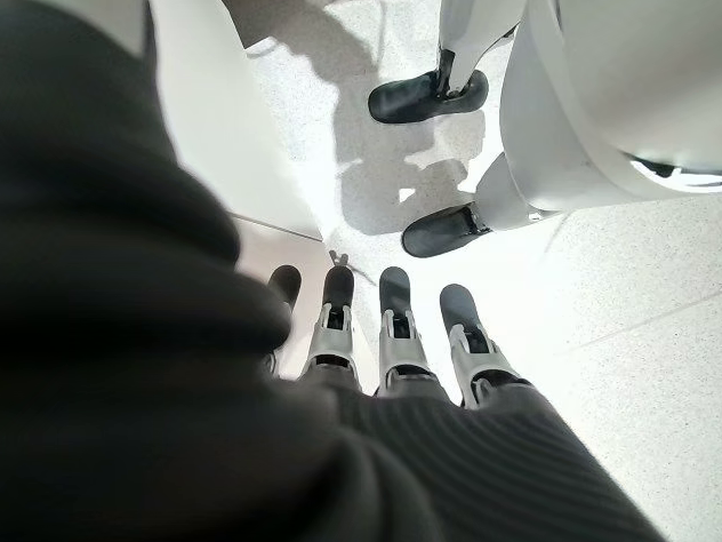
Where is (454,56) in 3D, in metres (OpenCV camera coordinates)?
(0.106, -0.247, 0.407)

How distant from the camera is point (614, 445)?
0.51 m

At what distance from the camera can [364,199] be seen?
568mm

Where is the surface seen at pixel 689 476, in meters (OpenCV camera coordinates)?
(0.459, 0.287, 0.497)

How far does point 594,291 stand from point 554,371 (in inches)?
5.18

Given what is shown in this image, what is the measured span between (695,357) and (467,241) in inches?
14.08

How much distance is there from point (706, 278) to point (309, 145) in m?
0.63

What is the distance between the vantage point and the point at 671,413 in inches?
20.03

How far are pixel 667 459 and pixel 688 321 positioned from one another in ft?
0.64

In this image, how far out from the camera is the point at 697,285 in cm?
52.6

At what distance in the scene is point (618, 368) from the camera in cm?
52.1

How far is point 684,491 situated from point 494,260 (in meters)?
0.41

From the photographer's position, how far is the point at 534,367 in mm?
531

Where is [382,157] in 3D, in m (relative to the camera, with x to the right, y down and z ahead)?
(0.034, -0.187, 0.569)

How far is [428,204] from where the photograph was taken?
22.06 inches

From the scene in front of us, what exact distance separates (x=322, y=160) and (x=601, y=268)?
0.46 m

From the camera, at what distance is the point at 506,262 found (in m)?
0.55

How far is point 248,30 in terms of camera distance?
23.43 inches
